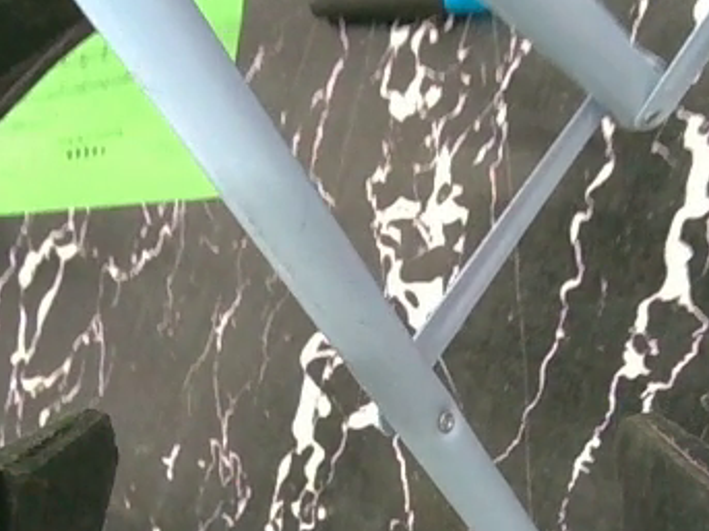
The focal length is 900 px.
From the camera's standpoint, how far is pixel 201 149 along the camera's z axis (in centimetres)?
13.4

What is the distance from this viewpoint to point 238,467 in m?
0.392

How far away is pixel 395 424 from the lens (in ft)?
0.582

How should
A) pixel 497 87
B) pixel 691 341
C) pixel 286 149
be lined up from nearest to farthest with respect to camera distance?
pixel 286 149
pixel 691 341
pixel 497 87

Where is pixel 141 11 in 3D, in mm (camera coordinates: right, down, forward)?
(-27, -33, 119)

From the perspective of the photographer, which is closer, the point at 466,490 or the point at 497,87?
the point at 466,490

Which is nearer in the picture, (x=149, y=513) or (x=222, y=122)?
(x=222, y=122)

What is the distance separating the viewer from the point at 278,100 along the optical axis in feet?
1.365

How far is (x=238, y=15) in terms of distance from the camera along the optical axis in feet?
1.450

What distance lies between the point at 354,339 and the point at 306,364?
221mm

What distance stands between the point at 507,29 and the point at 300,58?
0.342 feet

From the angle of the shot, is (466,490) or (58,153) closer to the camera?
(466,490)

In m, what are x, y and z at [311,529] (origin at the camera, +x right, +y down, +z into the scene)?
(-0.017, 0.108, 0.362)

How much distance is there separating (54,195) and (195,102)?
15.92 inches

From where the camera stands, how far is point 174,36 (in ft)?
0.403

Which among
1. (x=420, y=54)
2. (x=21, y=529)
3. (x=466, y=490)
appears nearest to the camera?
(x=21, y=529)

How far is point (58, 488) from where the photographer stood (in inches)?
5.01

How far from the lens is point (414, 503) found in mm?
335

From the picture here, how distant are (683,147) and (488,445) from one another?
0.124 meters

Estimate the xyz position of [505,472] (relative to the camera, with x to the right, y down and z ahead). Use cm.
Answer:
(5.4, 7.4, 31.5)

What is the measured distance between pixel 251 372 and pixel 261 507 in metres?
0.059

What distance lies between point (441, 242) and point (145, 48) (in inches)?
9.31

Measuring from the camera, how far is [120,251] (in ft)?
1.524
